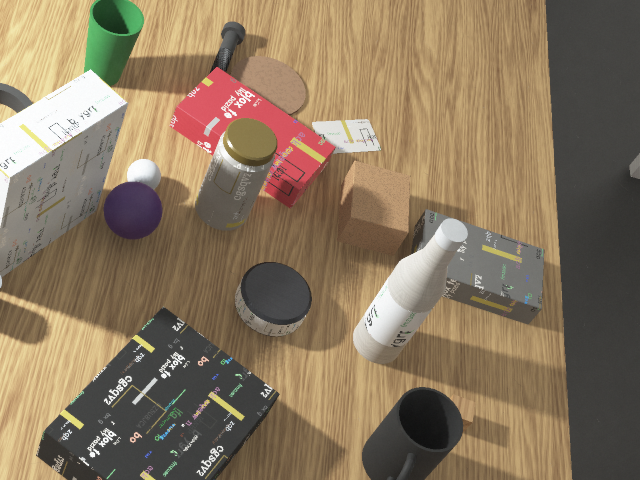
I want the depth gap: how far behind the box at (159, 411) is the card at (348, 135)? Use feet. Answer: I'd say 1.3 feet.
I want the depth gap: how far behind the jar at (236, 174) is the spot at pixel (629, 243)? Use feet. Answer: I'd say 4.6 feet.
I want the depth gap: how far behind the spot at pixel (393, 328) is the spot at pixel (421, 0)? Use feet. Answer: I'd say 1.5 feet.
